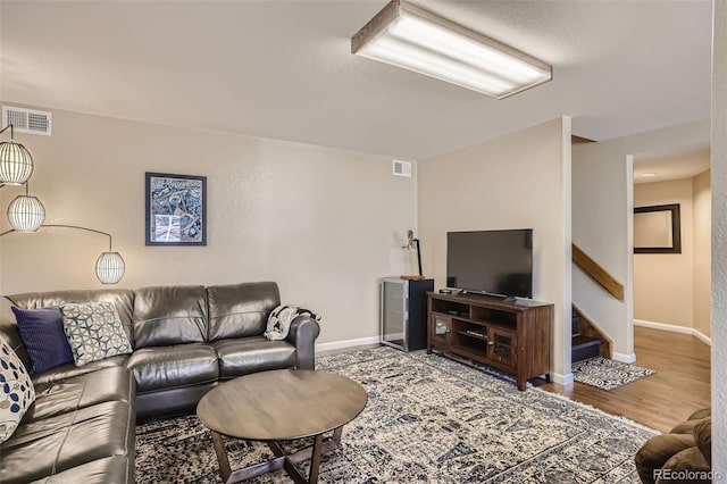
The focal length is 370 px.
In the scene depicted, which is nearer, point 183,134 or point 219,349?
point 219,349

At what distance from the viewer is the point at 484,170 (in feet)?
14.4

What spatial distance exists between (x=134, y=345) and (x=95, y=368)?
1.80 ft

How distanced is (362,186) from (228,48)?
280cm

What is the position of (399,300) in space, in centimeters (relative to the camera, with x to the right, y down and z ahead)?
(46, 75, 476)

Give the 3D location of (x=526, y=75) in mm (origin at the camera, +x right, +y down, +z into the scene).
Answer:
(1096, -1119, 2510)

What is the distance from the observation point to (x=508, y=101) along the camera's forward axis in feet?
10.3

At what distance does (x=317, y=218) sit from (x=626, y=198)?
11.7 feet

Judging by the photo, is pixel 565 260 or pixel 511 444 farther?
pixel 565 260

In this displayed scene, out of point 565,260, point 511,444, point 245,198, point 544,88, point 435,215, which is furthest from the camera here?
point 435,215

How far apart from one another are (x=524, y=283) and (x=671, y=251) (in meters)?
3.77

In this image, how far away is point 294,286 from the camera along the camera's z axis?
444 cm

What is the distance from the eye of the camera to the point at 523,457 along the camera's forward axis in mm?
2229

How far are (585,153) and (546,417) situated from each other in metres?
3.33

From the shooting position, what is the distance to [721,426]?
0.85 m

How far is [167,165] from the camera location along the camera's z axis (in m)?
3.78

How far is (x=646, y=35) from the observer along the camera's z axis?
83.9 inches

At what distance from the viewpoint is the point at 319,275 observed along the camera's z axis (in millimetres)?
4617

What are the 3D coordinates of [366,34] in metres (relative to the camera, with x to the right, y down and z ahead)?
(0.02, -1.12, 2.01)

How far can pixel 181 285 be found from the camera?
12.0 feet

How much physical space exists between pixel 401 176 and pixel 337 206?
3.65ft

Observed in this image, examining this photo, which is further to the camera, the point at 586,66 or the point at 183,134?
the point at 183,134

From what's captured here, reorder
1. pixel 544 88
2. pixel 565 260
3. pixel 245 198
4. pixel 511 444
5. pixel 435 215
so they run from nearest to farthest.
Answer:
pixel 511 444
pixel 544 88
pixel 565 260
pixel 245 198
pixel 435 215
